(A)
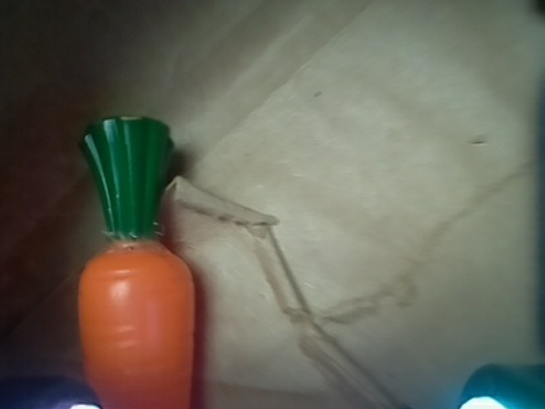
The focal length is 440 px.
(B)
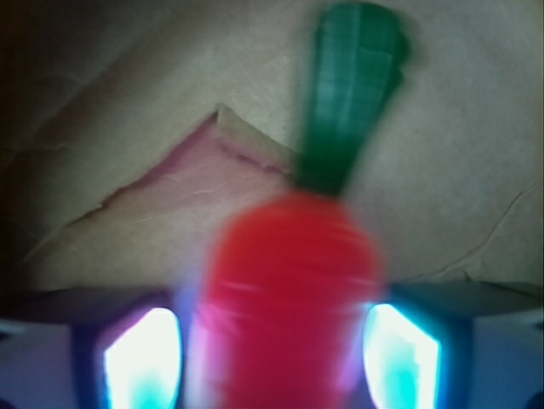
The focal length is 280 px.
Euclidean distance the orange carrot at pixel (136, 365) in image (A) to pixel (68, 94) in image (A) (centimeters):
7.6
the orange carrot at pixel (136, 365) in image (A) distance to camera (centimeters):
10.3
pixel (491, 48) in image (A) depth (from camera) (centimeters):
12.3
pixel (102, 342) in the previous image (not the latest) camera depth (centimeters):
10.4
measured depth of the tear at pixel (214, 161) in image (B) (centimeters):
7.6
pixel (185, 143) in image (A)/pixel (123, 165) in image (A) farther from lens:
pixel (185, 143) in image (A)
